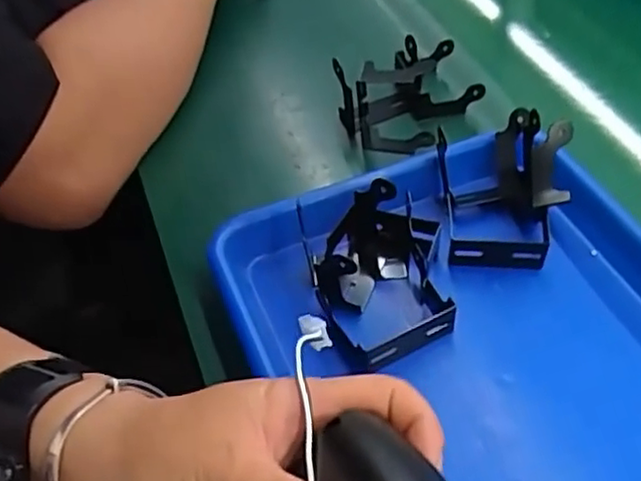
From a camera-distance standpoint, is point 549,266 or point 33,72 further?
point 33,72

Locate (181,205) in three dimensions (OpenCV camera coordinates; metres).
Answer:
(-0.100, -0.025, 0.494)

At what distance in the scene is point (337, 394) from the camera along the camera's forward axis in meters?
0.244

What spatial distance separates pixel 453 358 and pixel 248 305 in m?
0.132

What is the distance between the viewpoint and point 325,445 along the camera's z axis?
0.225m

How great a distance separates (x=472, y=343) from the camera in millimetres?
387

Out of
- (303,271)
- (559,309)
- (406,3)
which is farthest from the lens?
(406,3)

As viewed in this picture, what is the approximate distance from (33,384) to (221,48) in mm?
438

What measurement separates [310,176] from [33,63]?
199mm

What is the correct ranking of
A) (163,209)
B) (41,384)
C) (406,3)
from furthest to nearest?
(406,3) → (163,209) → (41,384)

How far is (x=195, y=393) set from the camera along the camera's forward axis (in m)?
0.253

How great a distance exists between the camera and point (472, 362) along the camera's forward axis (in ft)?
1.232

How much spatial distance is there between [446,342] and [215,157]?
24.3cm

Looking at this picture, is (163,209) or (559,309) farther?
(163,209)

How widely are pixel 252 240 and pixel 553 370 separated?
198mm

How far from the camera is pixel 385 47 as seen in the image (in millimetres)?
673

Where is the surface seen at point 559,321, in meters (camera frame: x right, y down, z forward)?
(0.144, 0.049, 0.388)

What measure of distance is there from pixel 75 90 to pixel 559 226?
1.109ft

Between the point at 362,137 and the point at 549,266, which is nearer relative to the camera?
the point at 549,266

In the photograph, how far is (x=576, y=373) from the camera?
36.2 cm

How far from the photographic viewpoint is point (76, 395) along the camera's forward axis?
0.282 metres

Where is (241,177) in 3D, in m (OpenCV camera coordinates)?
(-0.058, -0.047, 0.508)

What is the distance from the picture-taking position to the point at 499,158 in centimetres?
46.0
